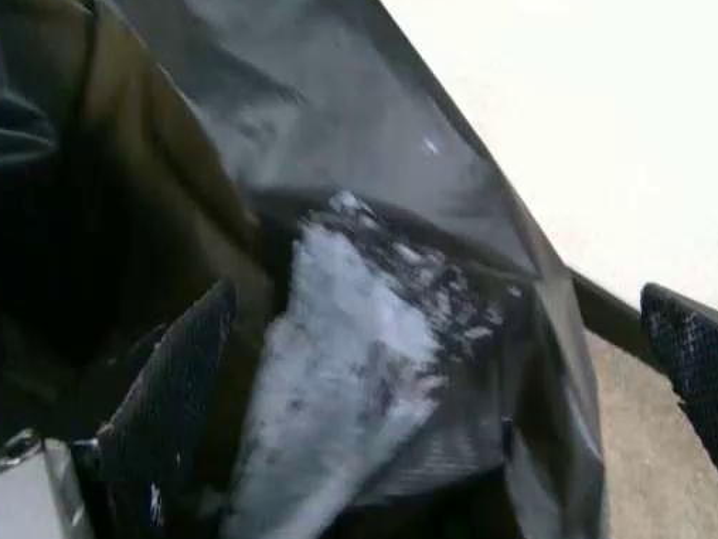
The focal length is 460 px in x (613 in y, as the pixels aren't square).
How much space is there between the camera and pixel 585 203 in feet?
1.588

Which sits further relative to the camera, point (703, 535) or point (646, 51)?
point (703, 535)

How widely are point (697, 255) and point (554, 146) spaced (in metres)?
0.190

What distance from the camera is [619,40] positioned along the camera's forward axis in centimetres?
38.7

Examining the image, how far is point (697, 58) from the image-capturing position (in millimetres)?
375

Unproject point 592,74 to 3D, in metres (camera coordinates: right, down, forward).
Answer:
(0.215, -0.134, 0.410)

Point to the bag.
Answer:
[346, 361]

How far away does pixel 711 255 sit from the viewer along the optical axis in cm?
47.2

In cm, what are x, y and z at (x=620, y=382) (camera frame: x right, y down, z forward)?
(31.8, 10.3, 53.4)

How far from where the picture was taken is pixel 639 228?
18.91 inches

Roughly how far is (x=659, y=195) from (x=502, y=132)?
0.169 meters

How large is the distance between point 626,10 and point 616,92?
2.25 inches

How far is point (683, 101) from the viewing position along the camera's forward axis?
0.397m

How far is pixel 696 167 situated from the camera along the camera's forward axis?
0.426 meters

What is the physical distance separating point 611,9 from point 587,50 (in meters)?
0.031

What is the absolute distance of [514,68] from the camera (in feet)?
1.411
